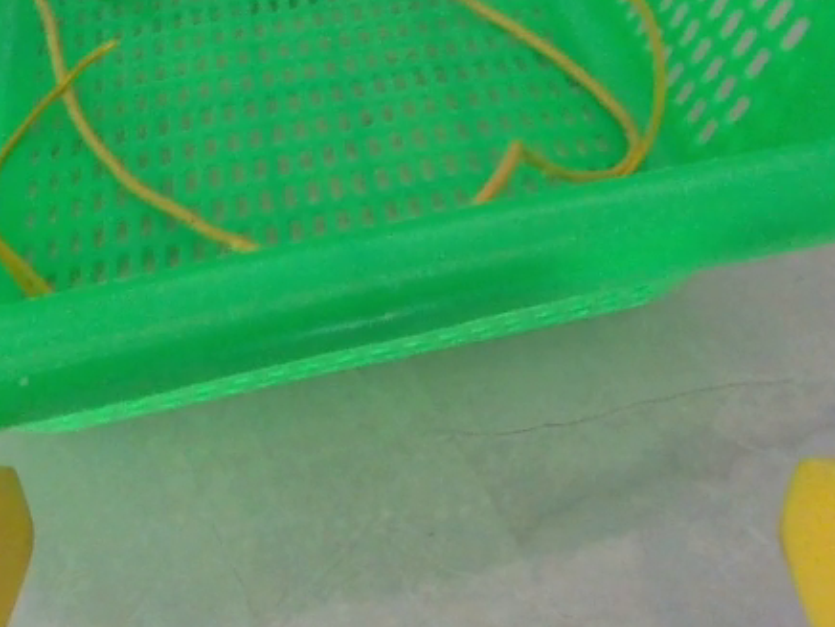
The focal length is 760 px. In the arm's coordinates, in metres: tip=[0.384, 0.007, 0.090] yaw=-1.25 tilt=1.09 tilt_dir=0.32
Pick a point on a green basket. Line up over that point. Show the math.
Green basket: pixel (362, 294)
Going straight down, the gripper lands at: (407, 613)
Gap right in the image ≈ -0.005 m
Gap up in the image ≈ 0.021 m
Image right, in the arm's axes = (cos(yaw), sin(yaw)) = (cos(-1.25), sin(-1.25)) = (0.315, -0.949)
Image up, in the arm's axes = (-sin(yaw), cos(yaw)) = (0.949, 0.315)
Move = gap right * image right + gap up * image up = -0.005 * (0.315, -0.949) + 0.021 * (0.949, 0.315) = (0.018, 0.011) m
New position = tip + move = (0.384, 0.007) + (0.018, 0.011) = (0.402, 0.018) m
Length of the move = sqrt(0.018^2 + 0.011^2) = 0.021 m
Lined up to begin with (within 0.02 m)? 0.021 >= 0.02, so no
